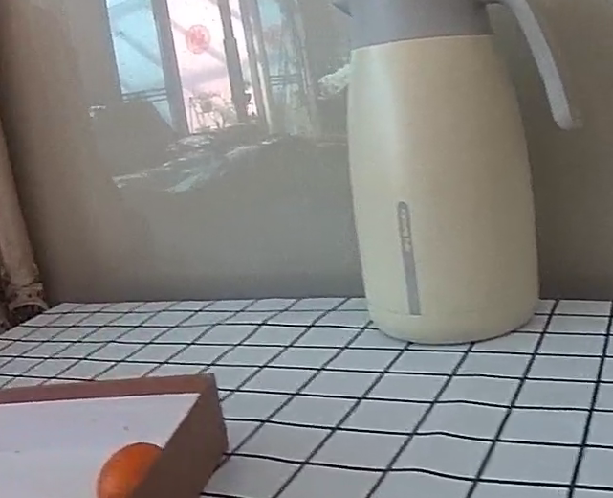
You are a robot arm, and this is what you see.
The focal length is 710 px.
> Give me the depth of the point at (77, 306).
I'd say 79.3 centimeters.
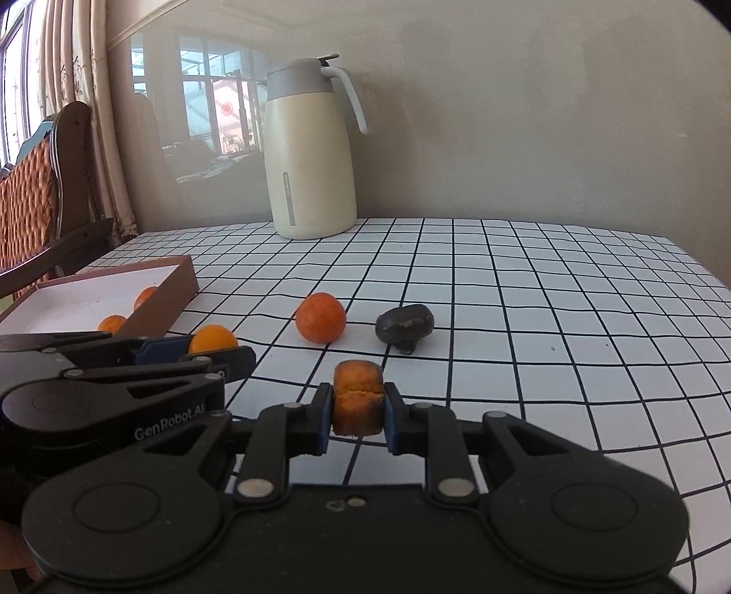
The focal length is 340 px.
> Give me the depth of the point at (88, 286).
I'd say 36.9 centimeters.
